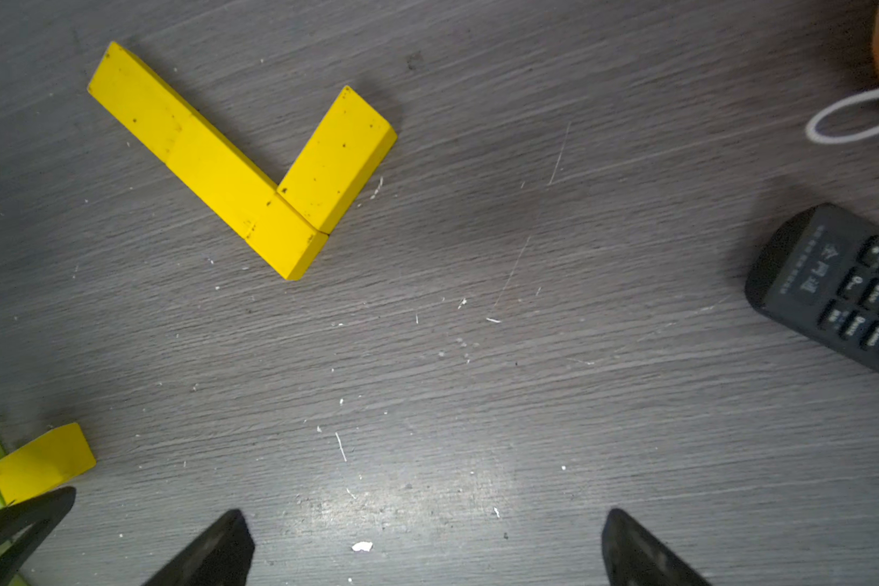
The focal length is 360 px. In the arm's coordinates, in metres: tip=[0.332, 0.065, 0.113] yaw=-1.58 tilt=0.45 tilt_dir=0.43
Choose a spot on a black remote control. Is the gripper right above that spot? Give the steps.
Black remote control: pixel (849, 284)
Spot straight below the gripper: (473, 410)
Gap right in the image ≈ 0.146 m
Gap up in the image ≈ 0.062 m
Image right, in the arm's axes = (cos(yaw), sin(yaw)) = (cos(-1.58), sin(-1.58)) = (-0.009, -1.000)
Image up, in the arm's axes = (-sin(yaw), cos(yaw)) = (1.000, -0.009)
Move = gap right × image right + gap up × image up = 0.146 × (-0.009, -1.000) + 0.062 × (1.000, -0.009) = (0.061, -0.147) m
New position = tip + move = (0.332, 0.065) + (0.061, -0.147) = (0.393, -0.082) m
Length of the move = √(0.061² + (-0.147)²) = 0.159 m
Lined up (within 0.02 m)? 0.159 ≥ 0.02, so no
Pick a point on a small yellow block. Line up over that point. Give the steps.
Small yellow block: pixel (347, 148)
Spot straight below the gripper: (473, 410)
Gap right in the image ≈ -0.062 m
Gap up in the image ≈ 0.124 m
Image right, in the arm's axes = (cos(yaw), sin(yaw)) = (cos(-1.58), sin(-1.58)) = (-0.009, -1.000)
Image up, in the arm's axes = (-sin(yaw), cos(yaw)) = (1.000, -0.009)
Move = gap right × image right + gap up × image up = -0.062 × (-0.009, -1.000) + 0.124 × (1.000, -0.009) = (0.125, 0.061) m
New position = tip + move = (0.332, 0.065) + (0.125, 0.061) = (0.457, 0.126) m
Length of the move = √(0.125² + 0.061²) = 0.139 m
Lined up already (within 0.02 m)? 0.139 ≥ 0.02, so no
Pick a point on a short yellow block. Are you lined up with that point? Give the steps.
Short yellow block: pixel (132, 92)
Spot straight below the gripper: (473, 410)
Gap right in the image ≈ -0.185 m
Gap up in the image ≈ 0.158 m
Image right, in the arm's axes = (cos(yaw), sin(yaw)) = (cos(-1.58), sin(-1.58)) = (-0.009, -1.000)
Image up, in the arm's axes = (-sin(yaw), cos(yaw)) = (1.000, -0.009)
Move = gap right × image right + gap up × image up = -0.185 × (-0.009, -1.000) + 0.158 × (1.000, -0.009) = (0.160, 0.184) m
New position = tip + move = (0.332, 0.065) + (0.160, 0.184) = (0.492, 0.249) m
Length of the move = √(0.160² + 0.184²) = 0.244 m
Lined up (within 0.02 m)? 0.244 ≥ 0.02, so no
